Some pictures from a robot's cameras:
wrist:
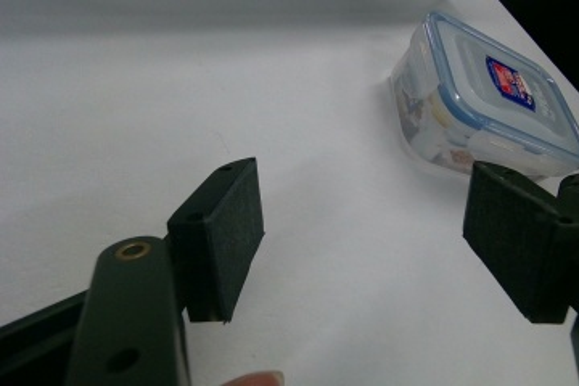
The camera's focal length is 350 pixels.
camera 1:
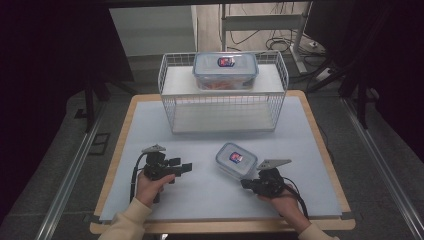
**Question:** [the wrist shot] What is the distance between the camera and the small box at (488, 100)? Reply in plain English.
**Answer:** The z-distance from the camera to the small box at (488, 100) is 19.4 cm.

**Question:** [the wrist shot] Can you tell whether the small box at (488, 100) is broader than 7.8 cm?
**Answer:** Yes

